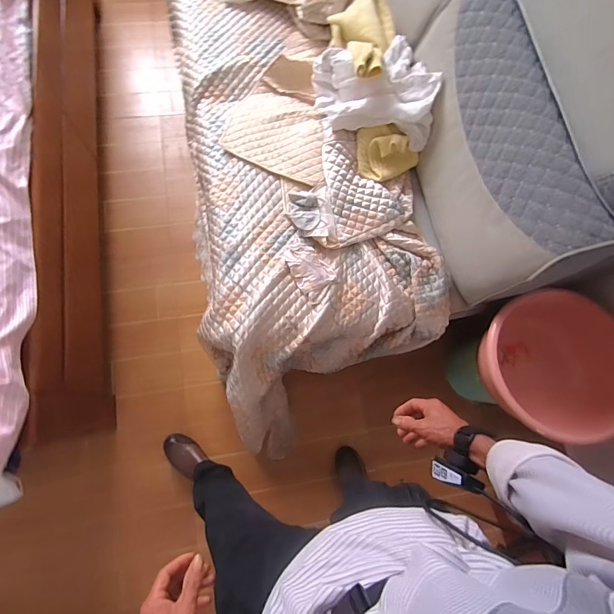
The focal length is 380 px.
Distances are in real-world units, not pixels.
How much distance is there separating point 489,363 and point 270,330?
547mm

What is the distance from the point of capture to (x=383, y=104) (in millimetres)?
1005

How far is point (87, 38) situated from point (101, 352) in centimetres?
114.7

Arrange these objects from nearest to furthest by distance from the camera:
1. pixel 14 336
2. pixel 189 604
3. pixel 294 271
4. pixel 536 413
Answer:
1. pixel 189 604
2. pixel 14 336
3. pixel 294 271
4. pixel 536 413

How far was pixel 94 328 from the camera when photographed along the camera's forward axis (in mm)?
1092

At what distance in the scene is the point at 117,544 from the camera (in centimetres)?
111.6

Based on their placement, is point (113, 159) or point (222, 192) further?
point (113, 159)

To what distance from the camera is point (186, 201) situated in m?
1.380

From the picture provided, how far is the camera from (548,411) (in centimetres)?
107.6

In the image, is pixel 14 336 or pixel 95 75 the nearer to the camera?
pixel 14 336

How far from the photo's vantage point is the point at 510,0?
0.854 m

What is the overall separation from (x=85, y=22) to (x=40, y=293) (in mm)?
1151

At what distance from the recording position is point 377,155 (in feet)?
3.405

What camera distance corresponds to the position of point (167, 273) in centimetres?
132.3

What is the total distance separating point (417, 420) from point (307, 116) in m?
0.885

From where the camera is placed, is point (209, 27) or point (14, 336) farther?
point (209, 27)

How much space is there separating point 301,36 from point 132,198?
77.4 cm

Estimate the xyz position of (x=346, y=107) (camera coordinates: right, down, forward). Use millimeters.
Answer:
(99, -525, 989)

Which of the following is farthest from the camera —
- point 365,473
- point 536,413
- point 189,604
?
point 365,473

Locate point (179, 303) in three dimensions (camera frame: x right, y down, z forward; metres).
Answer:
(-0.456, -0.015, 1.299)

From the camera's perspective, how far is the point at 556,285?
98.0 centimetres

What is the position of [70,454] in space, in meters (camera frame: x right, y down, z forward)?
(-0.692, 0.428, 1.057)

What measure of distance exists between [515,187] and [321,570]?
797mm
